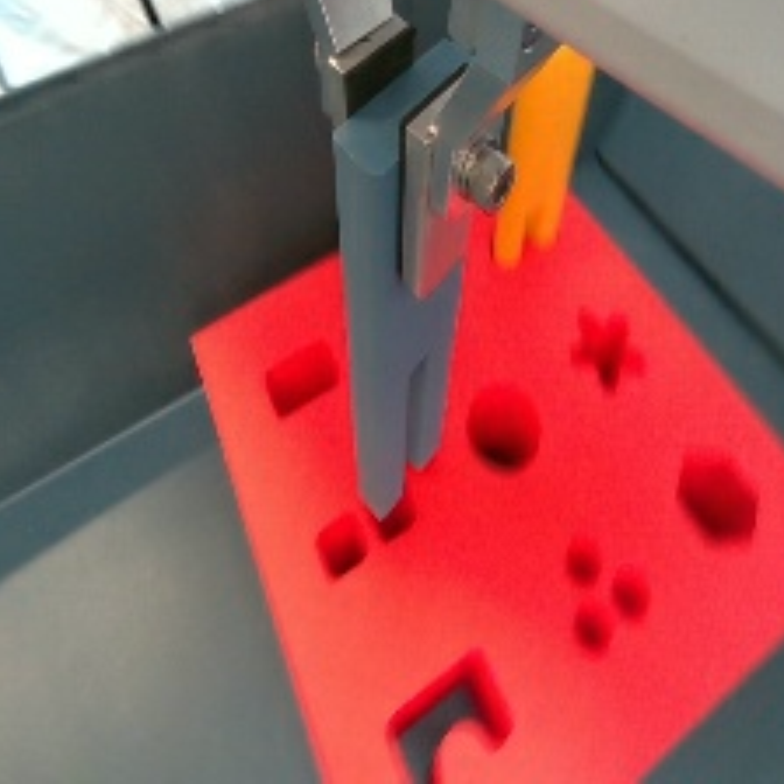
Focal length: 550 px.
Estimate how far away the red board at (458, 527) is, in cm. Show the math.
True size ≈ 23.5 cm
Edges: (268, 586), (766, 433)
Size in pixels = √((766 − 268)² + (586 − 433)²) = 521 px
Depth = focal length × true size / size in pixels = 550 × 23.5 / 521 = 24.8 cm
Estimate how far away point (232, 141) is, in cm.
28.6
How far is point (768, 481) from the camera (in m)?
0.244
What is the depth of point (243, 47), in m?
0.269
